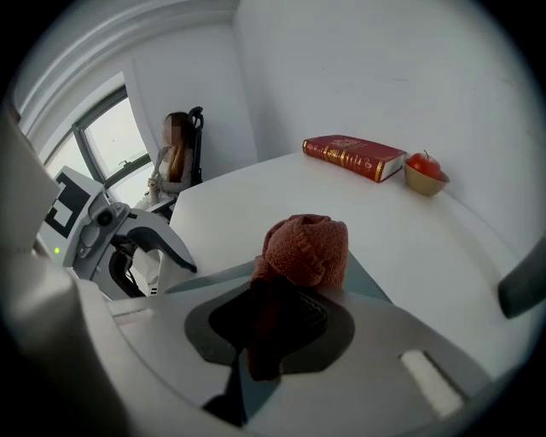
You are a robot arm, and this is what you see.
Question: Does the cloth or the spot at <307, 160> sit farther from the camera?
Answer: I'd go with the spot at <307, 160>.

